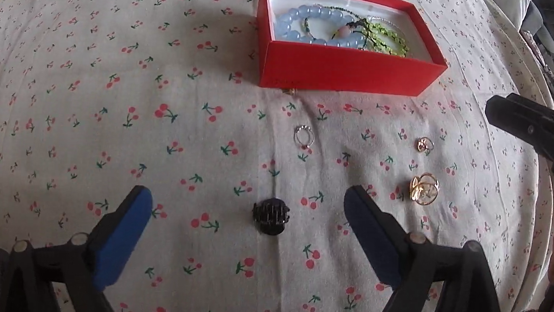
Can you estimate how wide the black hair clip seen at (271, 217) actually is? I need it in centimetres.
About 2.4 cm.
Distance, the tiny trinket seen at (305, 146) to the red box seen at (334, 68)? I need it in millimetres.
Estimated: 65 mm.
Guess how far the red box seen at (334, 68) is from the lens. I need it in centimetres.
Roughly 17.6 cm.
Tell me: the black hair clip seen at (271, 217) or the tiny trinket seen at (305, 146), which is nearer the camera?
The black hair clip, it seems.
